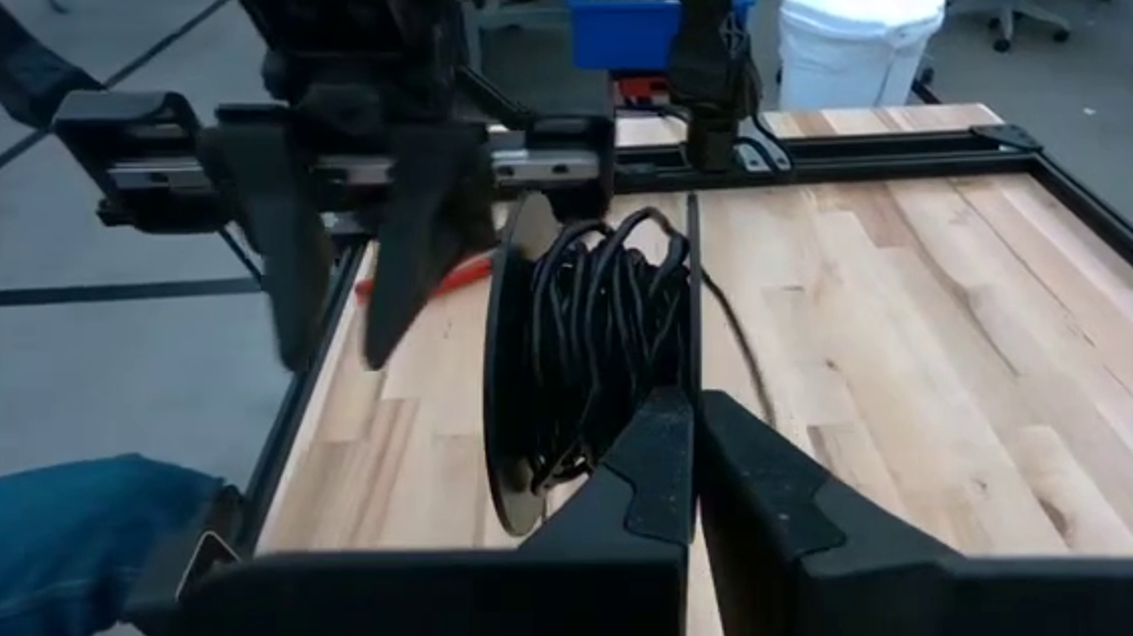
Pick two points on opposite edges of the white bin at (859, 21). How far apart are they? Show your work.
Physical span ≈ 38.0 cm
Edge pixels: (781, 43), (925, 43)
Span in pixels = 925 − 781 = 144 px
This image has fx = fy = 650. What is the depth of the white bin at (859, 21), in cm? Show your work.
Depth = focal length × physical span ÷ span in pixels = 650 × 38.0 ÷ 144 = 171.5 cm
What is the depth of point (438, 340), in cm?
53.2
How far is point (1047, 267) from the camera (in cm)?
59.8
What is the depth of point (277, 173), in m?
0.206
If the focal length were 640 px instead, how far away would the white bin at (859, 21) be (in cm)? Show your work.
Depth = focal length × physical span ÷ span in pixels = 640 × 38.0 ÷ 144 = 168.9 cm
